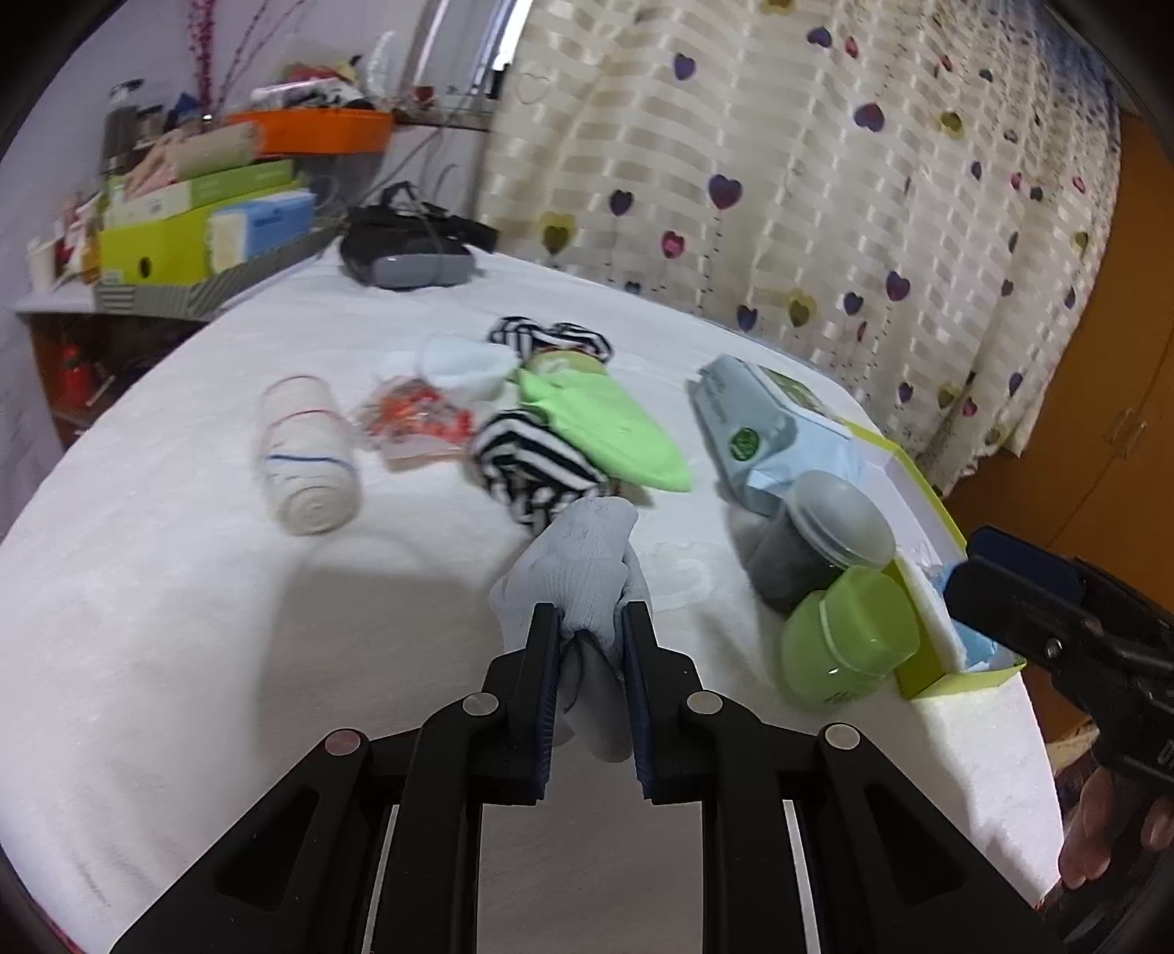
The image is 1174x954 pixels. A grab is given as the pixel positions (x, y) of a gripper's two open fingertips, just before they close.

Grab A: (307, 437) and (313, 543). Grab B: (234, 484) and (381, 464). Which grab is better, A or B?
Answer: B

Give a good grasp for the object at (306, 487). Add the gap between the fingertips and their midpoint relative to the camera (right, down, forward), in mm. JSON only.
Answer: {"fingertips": [[240, 478], [373, 456]], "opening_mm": 68, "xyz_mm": [-131, -15, 183]}

